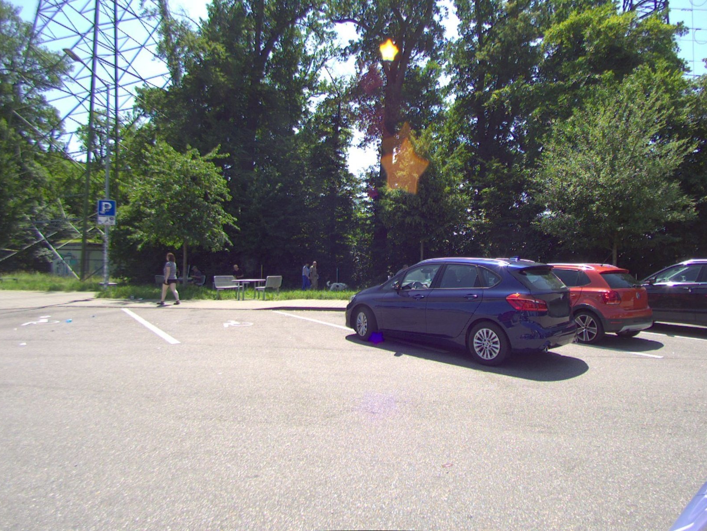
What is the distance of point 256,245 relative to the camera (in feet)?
89.6

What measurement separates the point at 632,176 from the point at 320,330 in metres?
14.2

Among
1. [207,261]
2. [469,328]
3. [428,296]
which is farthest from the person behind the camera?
[207,261]

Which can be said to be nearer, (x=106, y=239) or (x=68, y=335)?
(x=68, y=335)

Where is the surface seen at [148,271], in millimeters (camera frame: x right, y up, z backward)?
(-14121, -423, -30994)

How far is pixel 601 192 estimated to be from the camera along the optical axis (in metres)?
17.3

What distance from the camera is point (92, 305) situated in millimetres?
14333

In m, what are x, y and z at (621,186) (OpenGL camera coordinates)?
(9.53, 2.70, -15.16)

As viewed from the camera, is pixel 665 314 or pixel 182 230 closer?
pixel 665 314

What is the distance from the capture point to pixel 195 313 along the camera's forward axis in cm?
1240

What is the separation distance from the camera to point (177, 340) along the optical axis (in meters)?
8.23

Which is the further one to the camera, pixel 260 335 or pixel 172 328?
pixel 172 328

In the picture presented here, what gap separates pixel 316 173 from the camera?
87.3ft

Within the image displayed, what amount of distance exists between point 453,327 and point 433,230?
1177 cm

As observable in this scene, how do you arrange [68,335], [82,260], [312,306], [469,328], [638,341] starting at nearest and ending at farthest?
[469,328] → [638,341] → [68,335] → [312,306] → [82,260]

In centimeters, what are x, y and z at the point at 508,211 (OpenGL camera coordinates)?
(884, 295, -2453)

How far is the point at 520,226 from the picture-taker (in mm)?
23736

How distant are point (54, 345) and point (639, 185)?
1837cm

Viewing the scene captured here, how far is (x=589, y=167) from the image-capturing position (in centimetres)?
1677

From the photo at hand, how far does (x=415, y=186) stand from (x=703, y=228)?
1482cm

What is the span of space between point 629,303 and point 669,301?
2.38 m

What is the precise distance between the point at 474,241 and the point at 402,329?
61.5ft

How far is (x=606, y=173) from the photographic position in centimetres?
1491
